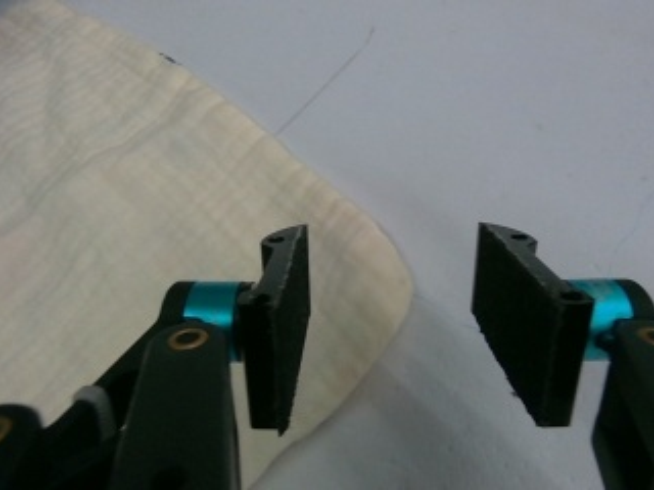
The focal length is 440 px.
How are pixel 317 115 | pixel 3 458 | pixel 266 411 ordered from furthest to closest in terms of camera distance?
pixel 317 115
pixel 266 411
pixel 3 458

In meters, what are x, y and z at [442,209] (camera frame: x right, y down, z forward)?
(0.041, -0.013, 0.155)

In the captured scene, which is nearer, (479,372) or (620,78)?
(479,372)

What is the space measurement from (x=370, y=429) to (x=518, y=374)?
0.189 ft

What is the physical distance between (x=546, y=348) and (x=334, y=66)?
0.535 ft

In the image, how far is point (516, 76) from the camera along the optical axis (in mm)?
178

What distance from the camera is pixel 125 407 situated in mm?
69

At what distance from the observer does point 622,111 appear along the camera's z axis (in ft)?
0.528

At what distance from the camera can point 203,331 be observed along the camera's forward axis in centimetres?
7.1

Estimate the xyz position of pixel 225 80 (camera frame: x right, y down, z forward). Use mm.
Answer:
(-46, -76, 206)

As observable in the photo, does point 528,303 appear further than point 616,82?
No

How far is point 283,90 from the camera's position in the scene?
197 millimetres

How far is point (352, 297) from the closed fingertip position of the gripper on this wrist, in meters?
0.036

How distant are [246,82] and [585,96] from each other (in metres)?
0.142

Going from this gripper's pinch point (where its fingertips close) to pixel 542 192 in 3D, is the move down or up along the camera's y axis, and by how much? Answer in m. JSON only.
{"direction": "up", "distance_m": 0.027}

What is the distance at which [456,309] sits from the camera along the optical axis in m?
0.138

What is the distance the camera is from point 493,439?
0.390 feet

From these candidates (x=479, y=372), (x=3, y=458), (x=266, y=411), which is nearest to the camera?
(x=3, y=458)

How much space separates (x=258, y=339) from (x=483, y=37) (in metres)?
0.177

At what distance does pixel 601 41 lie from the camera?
0.178m

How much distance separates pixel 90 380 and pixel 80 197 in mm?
79

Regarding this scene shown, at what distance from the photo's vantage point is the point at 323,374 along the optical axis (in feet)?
0.447

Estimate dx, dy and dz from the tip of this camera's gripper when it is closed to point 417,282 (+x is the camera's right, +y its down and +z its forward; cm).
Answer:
(1.6, 0.4, 3.3)

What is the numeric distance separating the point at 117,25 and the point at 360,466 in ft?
0.793

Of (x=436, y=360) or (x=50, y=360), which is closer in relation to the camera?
(x=436, y=360)

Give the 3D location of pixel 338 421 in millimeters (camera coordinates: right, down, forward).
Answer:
(3, 52, 129)

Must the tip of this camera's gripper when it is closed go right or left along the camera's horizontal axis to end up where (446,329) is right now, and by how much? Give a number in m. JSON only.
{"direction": "right", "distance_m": 0.023}
